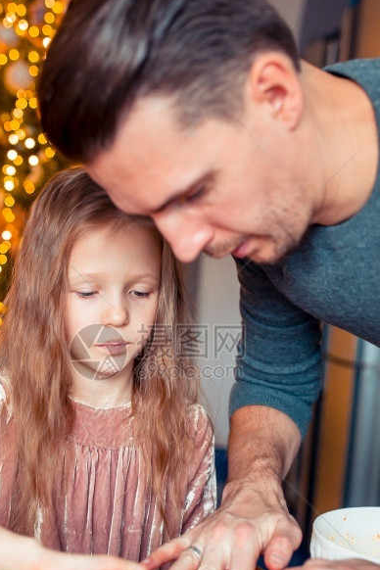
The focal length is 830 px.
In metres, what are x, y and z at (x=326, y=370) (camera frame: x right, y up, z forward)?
(0.60, -0.38, 3.62)

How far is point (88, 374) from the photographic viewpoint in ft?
4.10

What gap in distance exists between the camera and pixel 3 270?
2.95m

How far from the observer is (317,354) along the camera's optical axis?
1279mm

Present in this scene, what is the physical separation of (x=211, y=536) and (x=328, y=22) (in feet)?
12.0

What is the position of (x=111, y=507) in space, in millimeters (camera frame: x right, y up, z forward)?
(-120, -341, 1242)

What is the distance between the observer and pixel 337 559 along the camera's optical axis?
731 millimetres

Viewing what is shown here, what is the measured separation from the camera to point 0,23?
9.75ft

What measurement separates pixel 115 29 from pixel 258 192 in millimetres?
207

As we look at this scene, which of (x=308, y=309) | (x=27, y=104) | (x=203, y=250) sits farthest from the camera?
(x=27, y=104)

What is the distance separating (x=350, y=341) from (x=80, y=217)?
2.37 metres

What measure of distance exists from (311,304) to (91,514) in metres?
0.49

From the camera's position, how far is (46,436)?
47.0 inches

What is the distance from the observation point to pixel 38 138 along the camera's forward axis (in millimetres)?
2959

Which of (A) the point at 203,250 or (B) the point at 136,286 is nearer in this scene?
(A) the point at 203,250

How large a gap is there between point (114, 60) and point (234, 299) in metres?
0.54

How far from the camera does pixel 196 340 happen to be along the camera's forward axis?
4.04ft

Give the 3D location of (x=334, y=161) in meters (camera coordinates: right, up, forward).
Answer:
(0.15, 0.13, 0.91)

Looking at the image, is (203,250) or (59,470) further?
(59,470)

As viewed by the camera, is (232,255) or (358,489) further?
(358,489)

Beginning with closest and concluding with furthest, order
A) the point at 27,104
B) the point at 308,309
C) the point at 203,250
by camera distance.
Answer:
the point at 203,250, the point at 308,309, the point at 27,104

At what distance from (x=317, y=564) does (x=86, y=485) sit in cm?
60

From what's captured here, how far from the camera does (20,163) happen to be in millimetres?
2916
